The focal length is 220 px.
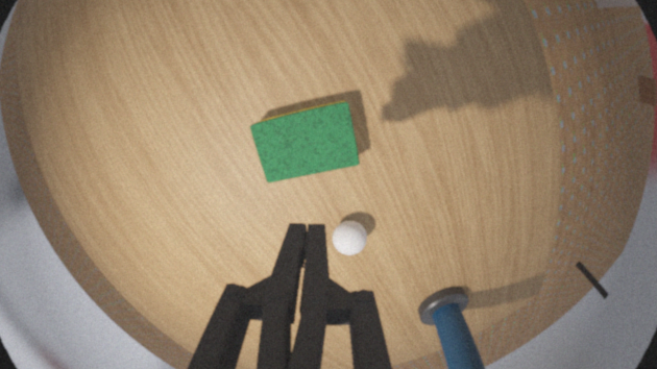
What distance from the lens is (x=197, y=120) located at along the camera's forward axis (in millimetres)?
201

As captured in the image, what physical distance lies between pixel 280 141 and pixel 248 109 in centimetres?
5.2

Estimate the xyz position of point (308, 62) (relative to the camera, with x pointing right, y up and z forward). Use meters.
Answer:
(-0.018, 0.110, 0.180)

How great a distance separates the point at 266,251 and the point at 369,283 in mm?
146

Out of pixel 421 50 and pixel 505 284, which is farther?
pixel 505 284

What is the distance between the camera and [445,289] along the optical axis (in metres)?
0.294

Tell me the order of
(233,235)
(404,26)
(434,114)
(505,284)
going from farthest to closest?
(505,284) → (233,235) → (434,114) → (404,26)

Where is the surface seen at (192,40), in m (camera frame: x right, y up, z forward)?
(-0.139, 0.148, 0.165)

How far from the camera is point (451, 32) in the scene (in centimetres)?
16.1

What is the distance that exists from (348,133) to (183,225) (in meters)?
0.246

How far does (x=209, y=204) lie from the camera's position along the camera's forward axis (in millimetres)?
241

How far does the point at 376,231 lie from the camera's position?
9.87 inches

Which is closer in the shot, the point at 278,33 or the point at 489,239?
the point at 278,33

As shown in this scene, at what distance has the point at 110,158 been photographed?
21.6cm

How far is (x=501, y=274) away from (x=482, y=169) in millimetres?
232

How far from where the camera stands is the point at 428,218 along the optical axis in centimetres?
24.3

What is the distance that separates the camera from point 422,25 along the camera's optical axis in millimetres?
161
